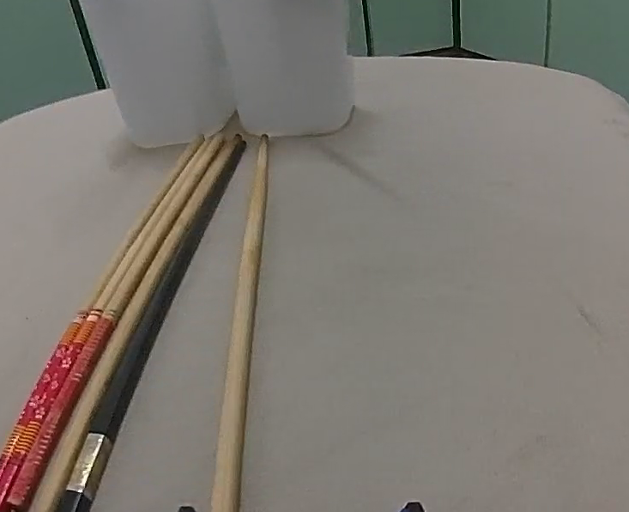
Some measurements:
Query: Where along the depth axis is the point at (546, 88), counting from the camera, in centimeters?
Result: 34.9 centimeters
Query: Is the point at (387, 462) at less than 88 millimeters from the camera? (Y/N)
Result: N
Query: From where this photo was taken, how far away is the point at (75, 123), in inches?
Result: 15.9 inches
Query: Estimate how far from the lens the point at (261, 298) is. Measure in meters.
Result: 0.188 meters
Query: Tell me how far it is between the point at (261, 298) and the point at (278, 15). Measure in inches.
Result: 6.1 inches
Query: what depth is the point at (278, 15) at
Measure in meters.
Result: 0.252 meters
